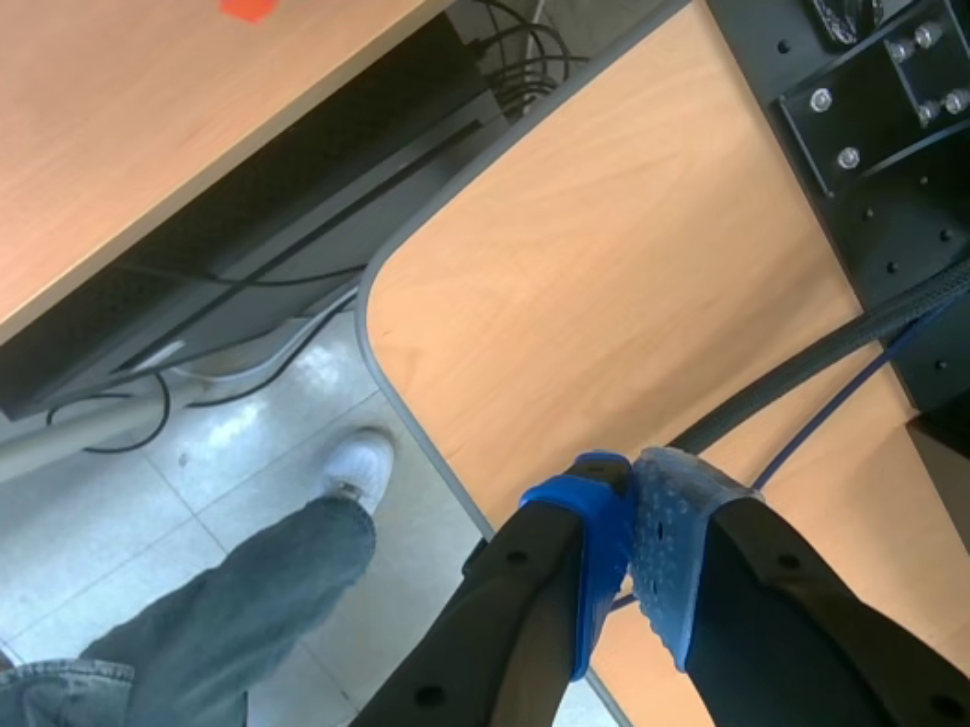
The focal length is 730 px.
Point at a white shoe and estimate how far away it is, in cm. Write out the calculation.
Pixel: (357, 473)
Endpoints: (332, 453), (389, 479)
Apparent span = √((389 − 332)² + (479 − 453)²) = 63 px
Actual span ≈ 9.7 cm
Depth = focal length × actual span / apparent span = 730 × 9.7 / 63 = 112.4 cm
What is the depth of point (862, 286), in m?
0.376
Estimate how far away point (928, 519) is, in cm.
41.6
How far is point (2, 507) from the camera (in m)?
1.219
